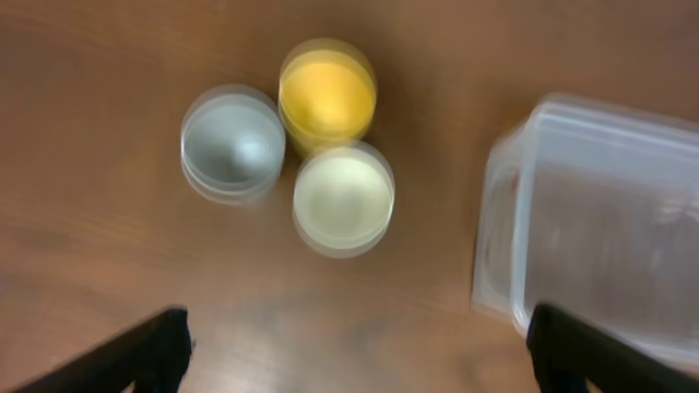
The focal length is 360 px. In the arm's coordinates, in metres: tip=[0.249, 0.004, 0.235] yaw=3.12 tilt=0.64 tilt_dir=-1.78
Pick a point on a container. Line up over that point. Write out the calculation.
Container: pixel (234, 138)
Going straight down, the gripper lands at: (314, 275)
Gap right in the image: about -0.075 m
Gap up in the image: about 0.118 m
Image right, in the arm's axes = (cos(yaw), sin(yaw)) = (cos(3.12), sin(3.12)) = (-1.000, 0.022)
Image up, in the arm's axes = (-sin(yaw), cos(yaw)) = (-0.022, -1.000)
Move = gap right * image right + gap up * image up = -0.075 * (-1.000, 0.022) + 0.118 * (-0.022, -1.000) = (0.072, -0.120) m
New position = tip + move = (0.249, 0.004) + (0.072, -0.120) = (0.321, -0.116) m
Length of the move = sqrt(0.072^2 + (-0.120)^2) = 0.140 m
Lined up before moving (within 0.02 m)? 0.140 >= 0.02, so no
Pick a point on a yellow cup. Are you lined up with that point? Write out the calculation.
Yellow cup: pixel (326, 81)
Going straight down, the gripper lands at: (314, 275)
Gap right in the image: about 0.002 m
Gap up in the image: about 0.156 m
Image right, in the arm's axes = (cos(yaw), sin(yaw)) = (cos(3.12), sin(3.12)) = (-1.000, 0.022)
Image up, in the arm's axes = (-sin(yaw), cos(yaw)) = (-0.022, -1.000)
Move = gap right * image right + gap up * image up = 0.002 * (-1.000, 0.022) + 0.156 * (-0.022, -1.000) = (-0.005, -0.156) m
New position = tip + move = (0.249, 0.004) + (-0.005, -0.156) = (0.244, -0.152) m
Length of the move = sqrt((-0.005)^2 + (-0.156)^2) = 0.156 m
Lined up (within 0.02 m)? 0.156 >= 0.02, so no
